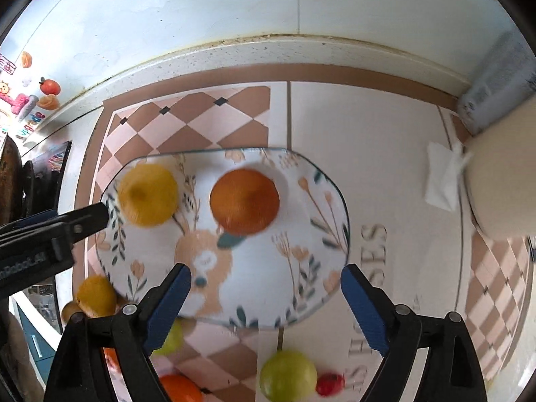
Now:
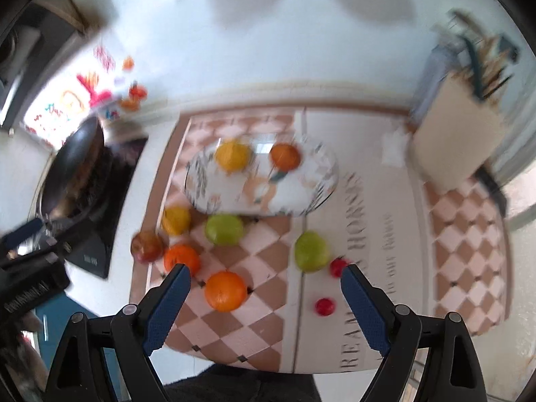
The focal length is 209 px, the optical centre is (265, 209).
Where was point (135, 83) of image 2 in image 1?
[42, 80]
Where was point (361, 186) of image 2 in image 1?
[387, 254]
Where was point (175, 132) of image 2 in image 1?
[94, 134]
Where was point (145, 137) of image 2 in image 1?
[70, 140]
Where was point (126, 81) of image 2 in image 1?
[33, 80]
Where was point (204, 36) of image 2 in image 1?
out of view
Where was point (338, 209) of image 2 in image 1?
[343, 297]
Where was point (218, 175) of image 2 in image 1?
hidden
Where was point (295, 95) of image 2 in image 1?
[274, 53]
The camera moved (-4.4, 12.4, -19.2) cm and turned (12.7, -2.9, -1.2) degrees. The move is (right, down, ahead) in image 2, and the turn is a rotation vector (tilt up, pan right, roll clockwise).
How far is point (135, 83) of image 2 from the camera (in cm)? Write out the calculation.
Match in image 1: (42, 80)
Lens distortion: too large to triangulate
Estimated depth ≈ 39.7 cm
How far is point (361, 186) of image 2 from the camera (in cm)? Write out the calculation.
Match in image 1: (387, 254)
Lens distortion: too large to triangulate
Estimated depth ≈ 35.2 cm
